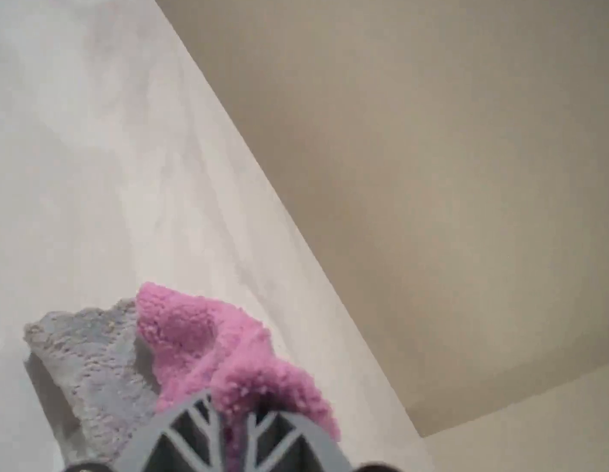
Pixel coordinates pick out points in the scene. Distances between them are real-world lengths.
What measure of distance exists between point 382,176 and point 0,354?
80.2cm

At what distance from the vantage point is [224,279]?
379 mm

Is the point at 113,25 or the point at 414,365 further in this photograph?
the point at 414,365

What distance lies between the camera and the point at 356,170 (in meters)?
0.876

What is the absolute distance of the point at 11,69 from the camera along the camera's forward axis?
0.244 metres

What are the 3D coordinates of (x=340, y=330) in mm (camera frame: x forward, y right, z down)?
(667, 60, 149)

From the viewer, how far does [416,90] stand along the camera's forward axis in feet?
2.694

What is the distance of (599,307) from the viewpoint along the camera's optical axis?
938mm

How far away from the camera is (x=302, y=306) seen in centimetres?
54.8

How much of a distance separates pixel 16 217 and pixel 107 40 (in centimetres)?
29.1

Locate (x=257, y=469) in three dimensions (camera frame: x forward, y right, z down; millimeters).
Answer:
(74, -8, 44)

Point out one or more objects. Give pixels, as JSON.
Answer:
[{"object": "cloth", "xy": [202, 339]}]

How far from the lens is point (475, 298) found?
95.2 centimetres

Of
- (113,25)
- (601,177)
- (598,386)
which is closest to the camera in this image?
(113,25)

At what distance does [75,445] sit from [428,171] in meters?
0.821

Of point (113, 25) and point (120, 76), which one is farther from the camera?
point (113, 25)

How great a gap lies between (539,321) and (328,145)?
0.622m

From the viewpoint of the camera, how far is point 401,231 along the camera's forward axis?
0.912m
